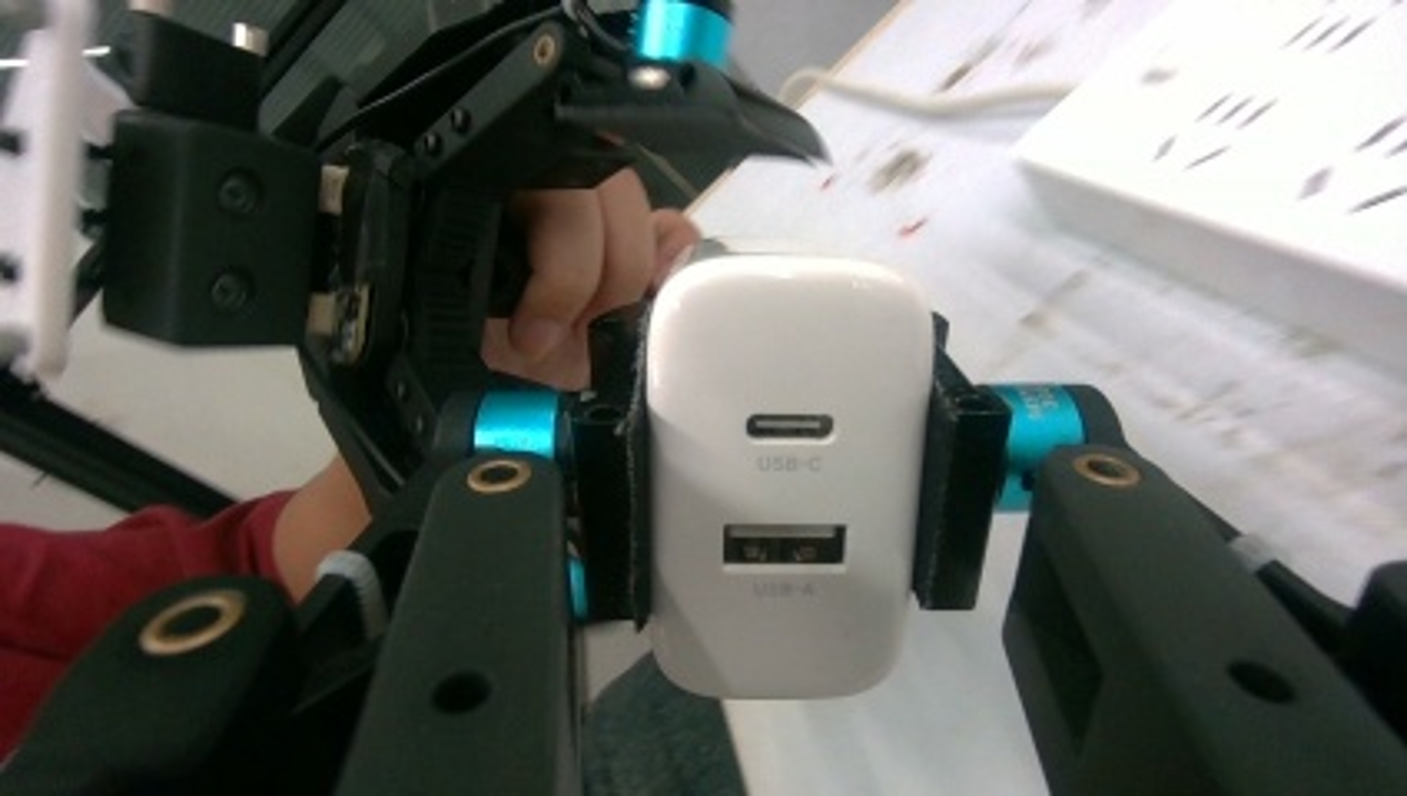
1. How wide must the gripper open to fit around the white USB wall charger, in inches? Reply in plain English.
1.3 inches
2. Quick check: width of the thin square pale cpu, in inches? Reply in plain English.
This photo doesn't show any thin square pale cpu.
